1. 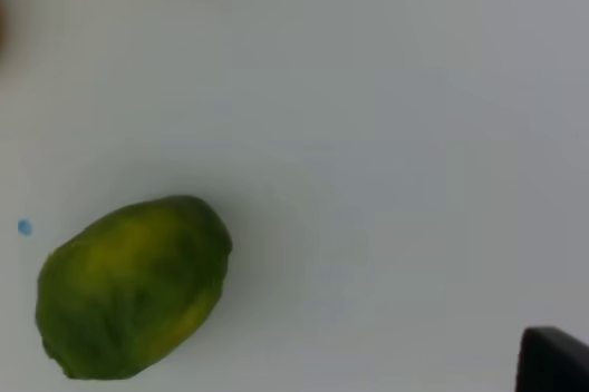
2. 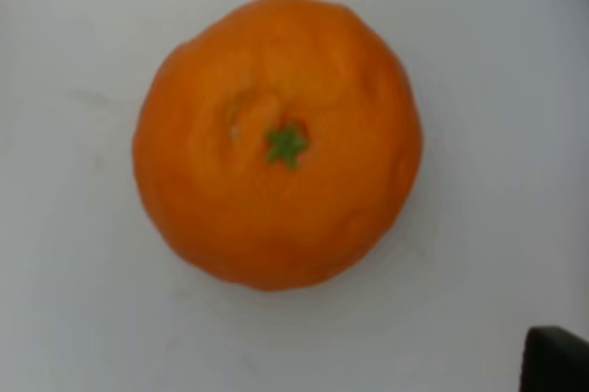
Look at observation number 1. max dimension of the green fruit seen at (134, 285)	8.8 centimetres.
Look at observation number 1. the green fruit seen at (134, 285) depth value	25.2 centimetres.
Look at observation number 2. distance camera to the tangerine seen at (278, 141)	15.4 centimetres.
